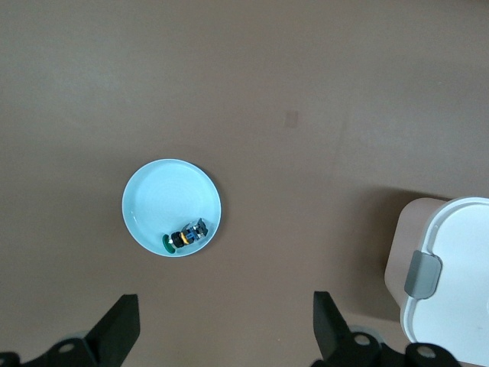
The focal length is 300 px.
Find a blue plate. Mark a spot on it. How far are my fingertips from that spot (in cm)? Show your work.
Where the fingertips would meet: pixel (228, 298), depth: about 16.4 cm
Blue plate: pixel (164, 192), depth: about 56.1 cm
Forward = object depth - fingertip depth = 56.1 - 16.4 = 39.7 cm
Right of the fingertips: about -14.5 cm
Down from the fingertips: about -5.2 cm
Total distance = sqrt(forward^2 + right^2 + down^2) = sqrt(39.7^2 + (-14.5)^2 + (-5.2)^2) = 42.6 cm
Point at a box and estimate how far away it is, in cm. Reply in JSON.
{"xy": [458, 284], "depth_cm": 40.1}
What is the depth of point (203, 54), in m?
0.52
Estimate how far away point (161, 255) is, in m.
0.58
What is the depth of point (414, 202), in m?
0.51
